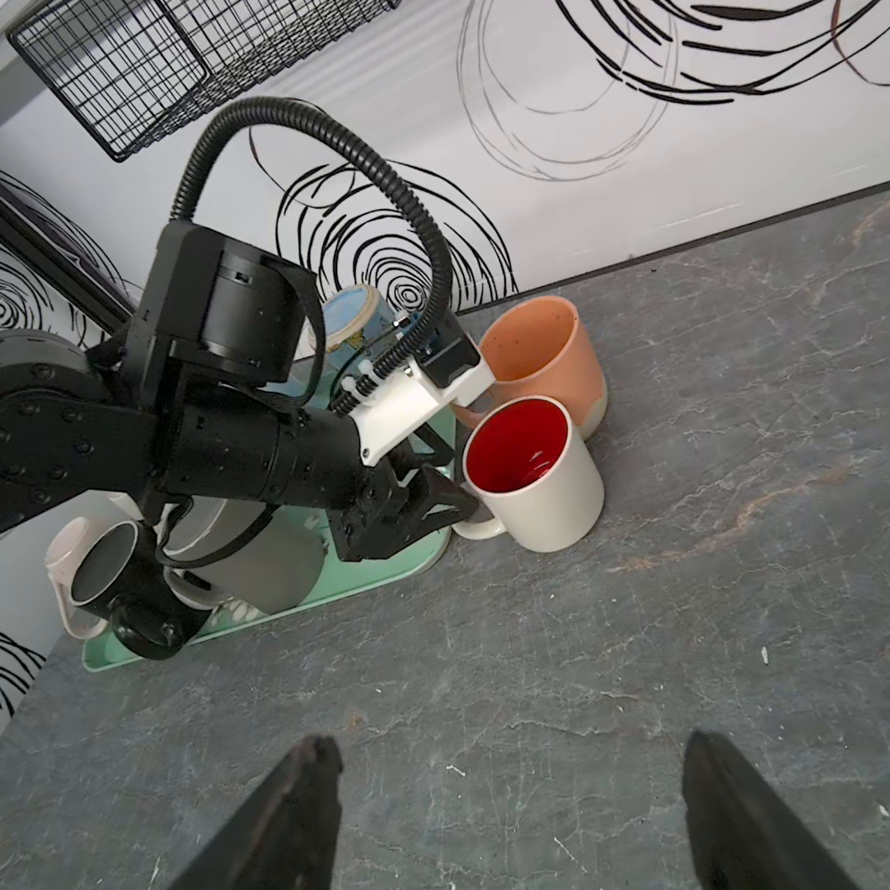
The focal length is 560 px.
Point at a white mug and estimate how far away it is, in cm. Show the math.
Position in the image: (532, 515)
Edges: (523, 546), (545, 396)
Span in the image = √((545 - 523)² + (546 - 396)²) = 152 px
True span ≈ 10.5 cm
Distance from the camera = focal length · true span / span in the image = 560 · 10.5 / 152 = 38.7 cm
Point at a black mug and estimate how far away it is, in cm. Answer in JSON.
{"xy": [118, 585], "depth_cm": 49.3}
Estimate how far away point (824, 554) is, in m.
0.344
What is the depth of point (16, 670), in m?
0.680
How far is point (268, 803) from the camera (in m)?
0.075
